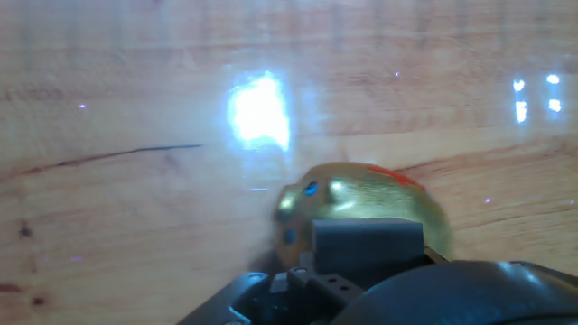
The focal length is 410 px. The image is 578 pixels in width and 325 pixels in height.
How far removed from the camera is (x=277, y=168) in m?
0.431

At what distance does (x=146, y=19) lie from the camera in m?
0.423

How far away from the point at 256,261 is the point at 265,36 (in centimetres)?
23.7

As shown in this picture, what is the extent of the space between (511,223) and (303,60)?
284 millimetres

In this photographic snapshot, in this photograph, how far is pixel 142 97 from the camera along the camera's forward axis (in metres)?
0.423

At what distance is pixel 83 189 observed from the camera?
0.420 m

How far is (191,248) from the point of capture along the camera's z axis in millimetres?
425

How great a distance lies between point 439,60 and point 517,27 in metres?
0.093

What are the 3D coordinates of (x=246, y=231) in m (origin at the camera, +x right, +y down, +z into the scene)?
(-0.051, 0.071, 0.429)

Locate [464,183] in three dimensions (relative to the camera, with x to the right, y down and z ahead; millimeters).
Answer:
(183, 21, 441)

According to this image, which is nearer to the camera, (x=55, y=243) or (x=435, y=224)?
(x=435, y=224)

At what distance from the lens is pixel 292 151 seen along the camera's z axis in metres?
0.431

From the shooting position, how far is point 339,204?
322 mm

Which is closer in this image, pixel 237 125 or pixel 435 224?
pixel 435 224

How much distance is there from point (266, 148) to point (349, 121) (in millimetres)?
93

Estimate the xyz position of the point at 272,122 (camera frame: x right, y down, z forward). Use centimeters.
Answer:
(-2.4, -4.4, 43.0)

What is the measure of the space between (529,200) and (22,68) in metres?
0.550

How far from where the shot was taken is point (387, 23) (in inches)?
17.19

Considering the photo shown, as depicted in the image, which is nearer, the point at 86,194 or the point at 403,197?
the point at 403,197

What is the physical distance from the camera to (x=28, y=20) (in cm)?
41.7

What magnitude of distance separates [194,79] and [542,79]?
373 mm
